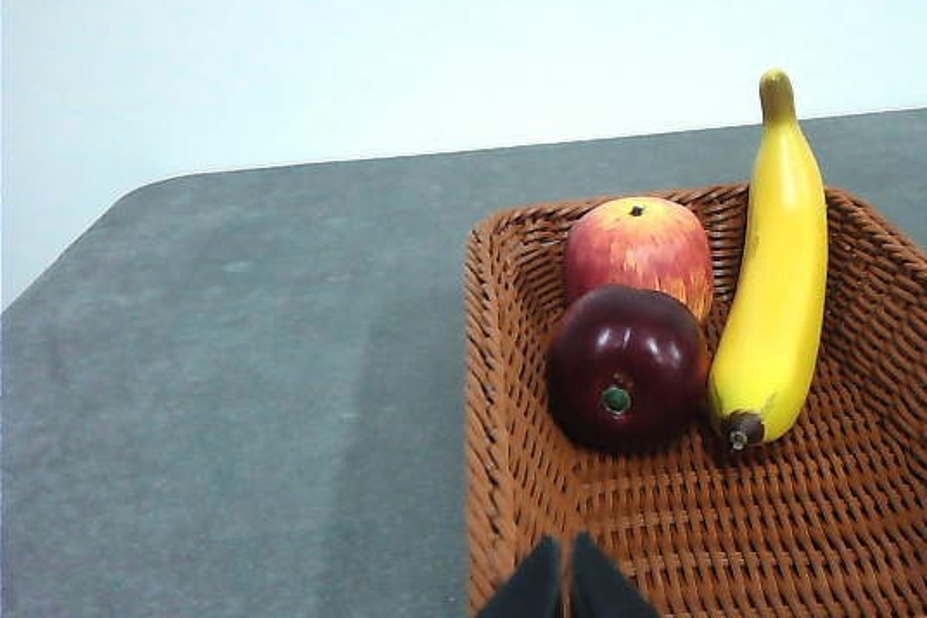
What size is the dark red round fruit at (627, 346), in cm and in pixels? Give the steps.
True size ≈ 6.4 cm
Edges: (627, 286), (627, 449)
Size in pixels = 449 − 286 = 163 px
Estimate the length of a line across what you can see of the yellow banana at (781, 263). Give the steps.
True size ≈ 3.6 cm
Edges: (743, 257), (825, 271)
Size in pixels = √((825 − 743)² + (271 − 257)²) = 83 px
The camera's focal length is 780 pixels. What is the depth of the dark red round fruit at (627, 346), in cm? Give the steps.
Distance = focal length × true size / size in pixels = 780 × 6.4 / 163 = 30.6 cm
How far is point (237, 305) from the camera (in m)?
0.470
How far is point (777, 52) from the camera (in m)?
0.698
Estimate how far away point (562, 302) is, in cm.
40.5
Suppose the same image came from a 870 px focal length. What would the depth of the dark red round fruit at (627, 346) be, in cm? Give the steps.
Distance = focal length × true size / size in pixels = 870 × 6.4 / 163 = 34.2 cm
